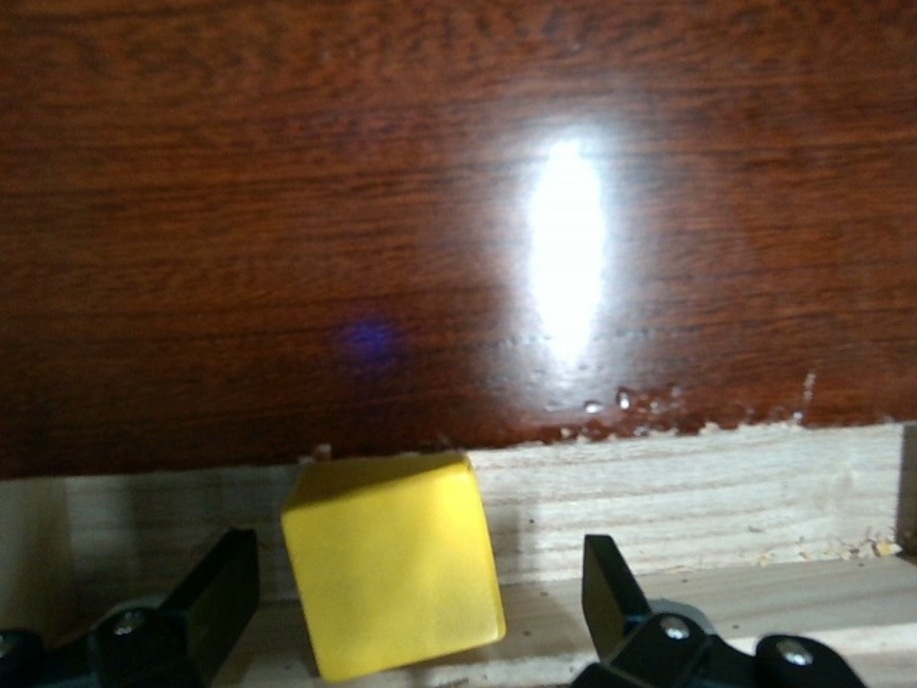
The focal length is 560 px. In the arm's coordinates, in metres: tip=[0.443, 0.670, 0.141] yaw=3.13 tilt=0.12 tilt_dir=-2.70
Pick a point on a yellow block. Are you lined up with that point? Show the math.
Yellow block: pixel (394, 566)
Spot straight below the gripper: (425, 548)
Gap right in the image ≈ -0.009 m
Gap up in the image ≈ 0.005 m (measured in the arm's xy plane; from this camera angle, the point appears below the landing spot)
Image right, in the arm's axes = (cos(yaw), sin(yaw)) = (cos(3.13), sin(3.13)) = (-1.000, 0.012)
Image up, in the arm's axes = (-sin(yaw), cos(yaw)) = (-0.012, -1.000)
Move = gap right × image right + gap up × image up = -0.009 × (-1.000, 0.012) + 0.005 × (-0.012, -1.000) = (0.009, -0.005) m
New position = tip + move = (0.443, 0.670) + (0.009, -0.005) = (0.452, 0.665) m
Distance to move = √(0.009² + (-0.005)²) = 0.010 m
Lined up (within 0.02 m)? 0.010 < 0.02, so yes
